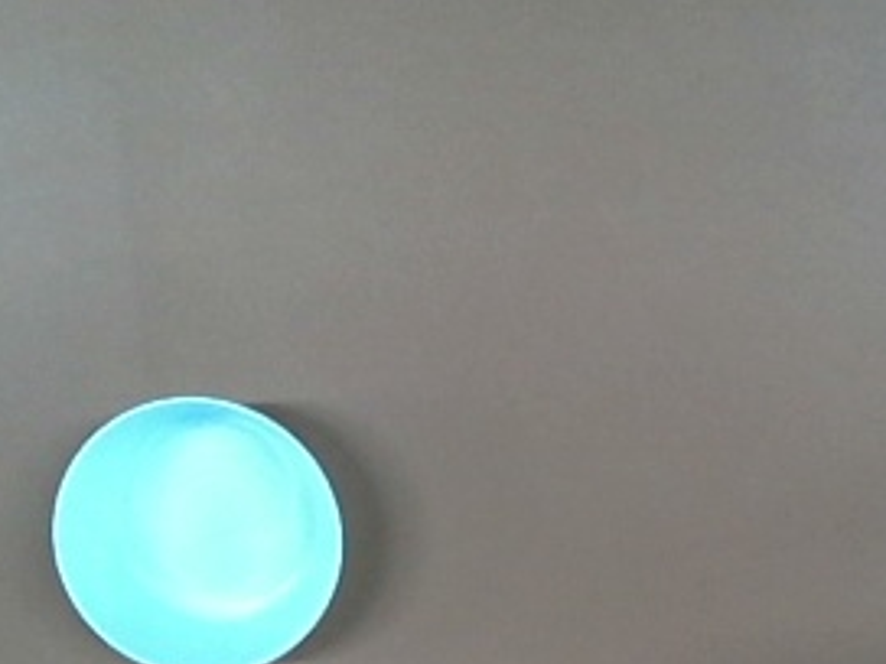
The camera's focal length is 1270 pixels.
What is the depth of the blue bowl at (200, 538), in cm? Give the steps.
Actual size ≈ 12.2 cm
Edges: (53, 538), (343, 538)
Size in pixels = 343 - 53 = 290 px
Distance from the camera = focal length * actual size / size in pixels = 1270 * 12.2 / 290 = 53.4 cm
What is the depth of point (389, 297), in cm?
54.3
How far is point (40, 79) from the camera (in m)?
0.53
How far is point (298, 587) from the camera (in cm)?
55.7
